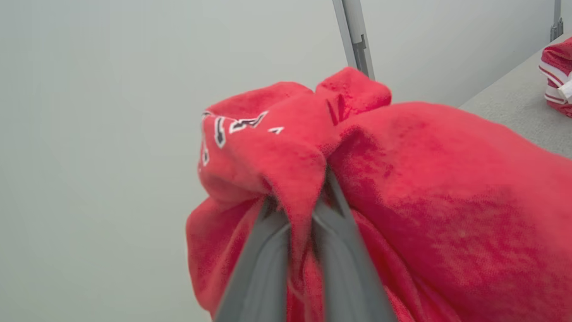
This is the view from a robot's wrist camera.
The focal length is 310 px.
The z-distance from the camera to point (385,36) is 75.7 cm.
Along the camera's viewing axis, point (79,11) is 45.4 cm out.
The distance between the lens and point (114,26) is 48.0 cm.
